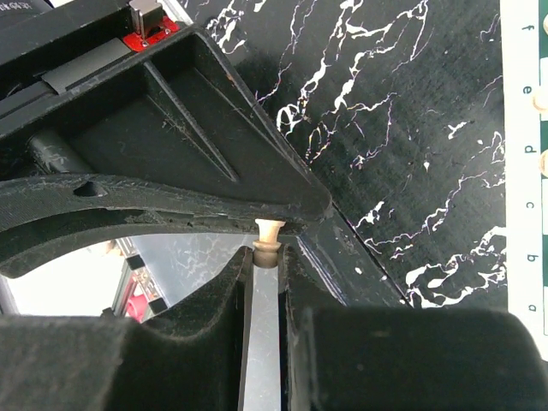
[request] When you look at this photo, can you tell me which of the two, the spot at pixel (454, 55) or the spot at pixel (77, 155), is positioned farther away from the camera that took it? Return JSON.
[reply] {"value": "spot at pixel (454, 55)"}
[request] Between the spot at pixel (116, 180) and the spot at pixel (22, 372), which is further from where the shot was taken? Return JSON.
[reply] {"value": "spot at pixel (116, 180)"}
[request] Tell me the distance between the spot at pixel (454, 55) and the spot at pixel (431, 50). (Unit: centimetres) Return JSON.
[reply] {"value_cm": 1.7}
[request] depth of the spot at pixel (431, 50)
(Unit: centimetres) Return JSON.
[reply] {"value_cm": 26.5}
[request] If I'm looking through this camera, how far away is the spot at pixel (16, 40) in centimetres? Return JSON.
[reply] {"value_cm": 10.5}
